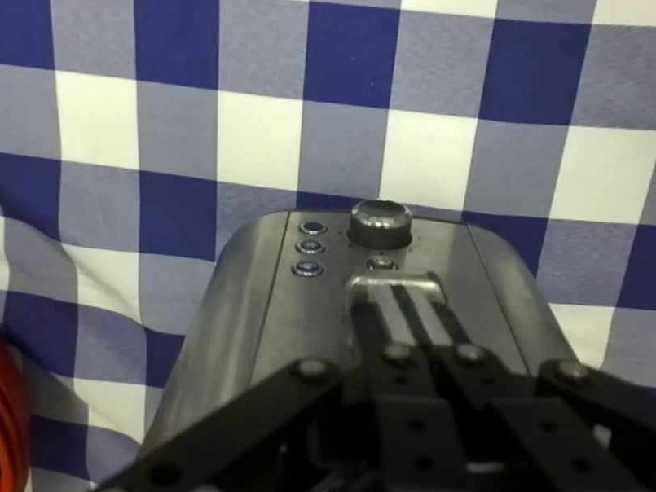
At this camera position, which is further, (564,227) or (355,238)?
(564,227)

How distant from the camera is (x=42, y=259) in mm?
317

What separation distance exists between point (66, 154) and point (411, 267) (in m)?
0.19

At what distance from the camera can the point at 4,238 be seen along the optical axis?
0.32 meters

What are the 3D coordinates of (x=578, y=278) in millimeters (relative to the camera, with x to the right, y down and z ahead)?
(121, 16, 300)

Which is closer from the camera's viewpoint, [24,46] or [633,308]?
[24,46]

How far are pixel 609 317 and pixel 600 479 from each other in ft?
0.79

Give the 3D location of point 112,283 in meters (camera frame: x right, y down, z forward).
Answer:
(-0.117, 0.020, 0.316)

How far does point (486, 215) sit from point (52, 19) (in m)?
0.23

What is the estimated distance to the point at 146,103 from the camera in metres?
0.28

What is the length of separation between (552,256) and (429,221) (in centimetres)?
7.2

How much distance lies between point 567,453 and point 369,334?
0.06m

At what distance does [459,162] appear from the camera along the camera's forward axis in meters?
0.28

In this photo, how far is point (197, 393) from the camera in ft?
0.54

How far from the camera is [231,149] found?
0.951 feet

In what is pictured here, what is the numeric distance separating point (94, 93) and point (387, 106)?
5.54 inches

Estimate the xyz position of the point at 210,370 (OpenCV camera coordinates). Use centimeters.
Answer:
(-3.4, 3.6, 17.1)

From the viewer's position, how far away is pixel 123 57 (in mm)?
278

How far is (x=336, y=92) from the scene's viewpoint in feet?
0.91

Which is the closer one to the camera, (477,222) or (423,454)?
(423,454)

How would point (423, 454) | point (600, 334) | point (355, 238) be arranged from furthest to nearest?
point (600, 334)
point (355, 238)
point (423, 454)

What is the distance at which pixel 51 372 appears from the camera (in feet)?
1.10

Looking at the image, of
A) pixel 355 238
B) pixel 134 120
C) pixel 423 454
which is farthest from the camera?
pixel 134 120
